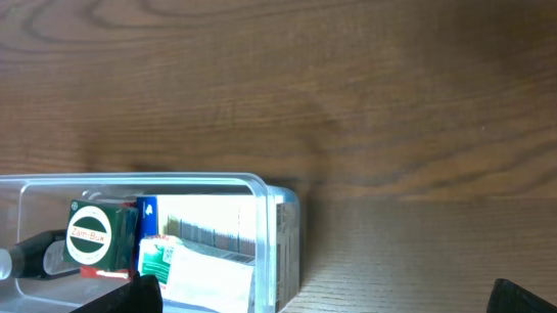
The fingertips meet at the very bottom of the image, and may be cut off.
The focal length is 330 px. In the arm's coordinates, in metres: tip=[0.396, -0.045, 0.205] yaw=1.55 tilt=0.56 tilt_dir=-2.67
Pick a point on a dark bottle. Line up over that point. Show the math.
Dark bottle: at (33, 260)
Where the gripper would land: (393, 235)
Gap right in the picture ≈ -0.348 m
Gap up in the picture ≈ -0.030 m
Picture right, in the arm's axes = (cos(yaw), sin(yaw)) = (cos(1.55), sin(1.55)) = (0.021, 1.000)
Picture up, in the arm's axes = (-sin(yaw), cos(yaw)) = (-1.000, 0.021)
Move = gap right × picture right + gap up × picture up = -0.348 × (0.021, 1.000) + (-0.030) × (-1.000, 0.021) = (0.023, -0.349) m
Target = tip + move = (0.396, -0.045) + (0.023, -0.349) = (0.419, -0.394) m
Distance to move = √(0.023² + (-0.349)²) = 0.350 m
Lined up to begin with (within 0.02 m)? 0.350 ≥ 0.02, so no
